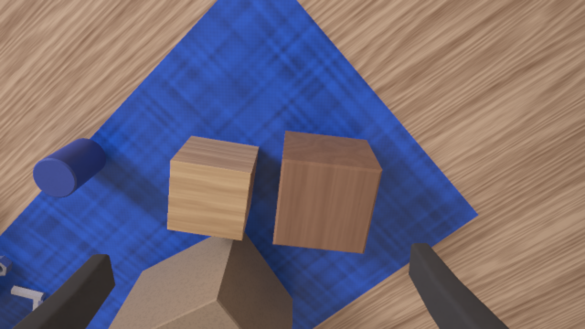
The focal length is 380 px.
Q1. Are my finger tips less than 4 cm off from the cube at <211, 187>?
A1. nope

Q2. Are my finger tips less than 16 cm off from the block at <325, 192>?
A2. yep

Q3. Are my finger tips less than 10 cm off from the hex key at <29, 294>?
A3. nope

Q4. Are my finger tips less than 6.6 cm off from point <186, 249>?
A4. nope

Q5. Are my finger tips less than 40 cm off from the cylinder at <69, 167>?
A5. yep

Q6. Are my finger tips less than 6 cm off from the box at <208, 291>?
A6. nope

